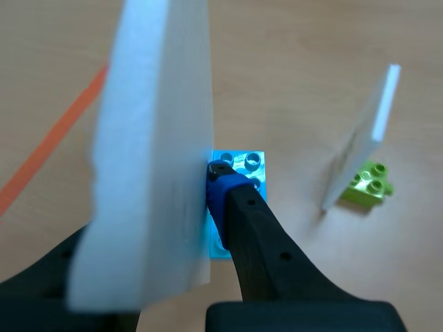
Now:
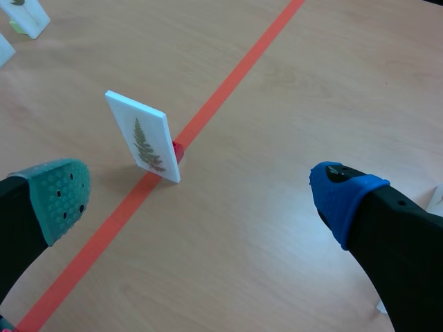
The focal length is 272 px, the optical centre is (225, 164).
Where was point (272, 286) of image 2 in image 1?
out of view
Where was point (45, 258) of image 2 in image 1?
out of view
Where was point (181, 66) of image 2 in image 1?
[33, 87]
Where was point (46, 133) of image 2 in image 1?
out of view
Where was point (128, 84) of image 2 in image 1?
out of view
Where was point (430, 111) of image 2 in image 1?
[321, 71]
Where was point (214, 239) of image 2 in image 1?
hidden
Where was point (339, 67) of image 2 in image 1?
[215, 49]
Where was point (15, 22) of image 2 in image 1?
out of view
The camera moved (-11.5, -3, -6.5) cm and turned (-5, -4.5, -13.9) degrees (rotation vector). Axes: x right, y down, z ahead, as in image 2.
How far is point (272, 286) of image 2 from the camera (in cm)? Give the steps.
In image 1: out of view, so can't triangulate
Depth ≈ 26.4 cm
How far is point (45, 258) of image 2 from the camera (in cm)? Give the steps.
In image 1: out of view, so can't triangulate
Depth ≈ 27.6 cm
